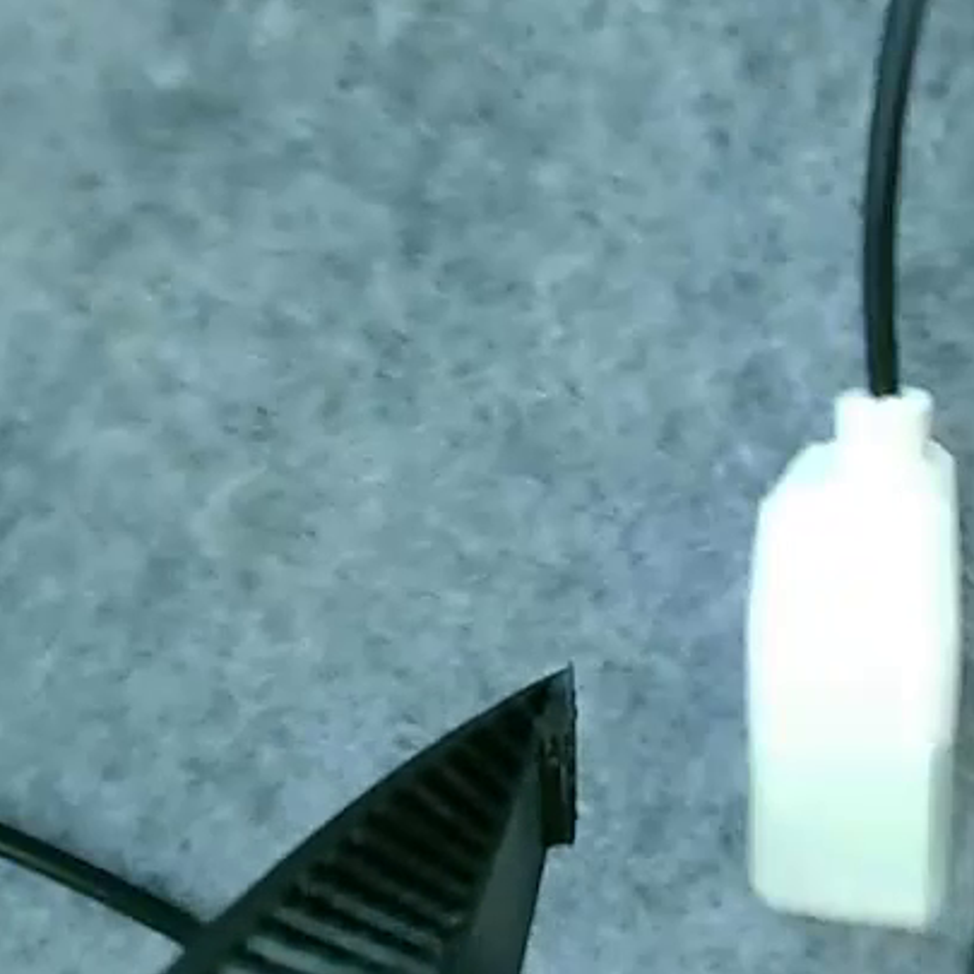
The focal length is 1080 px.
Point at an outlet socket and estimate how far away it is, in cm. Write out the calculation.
Position in the image: (850, 681)
Endpoints: (853, 390), (853, 922)
Size in the image = 922 - 390 = 532 px
Actual size ≈ 6.1 cm
Depth = focal length · actual size / size in the image = 1080 · 6.1 / 532 = 12.4 cm
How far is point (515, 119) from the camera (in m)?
0.13
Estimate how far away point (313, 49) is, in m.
0.13
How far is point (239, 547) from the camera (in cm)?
14.6
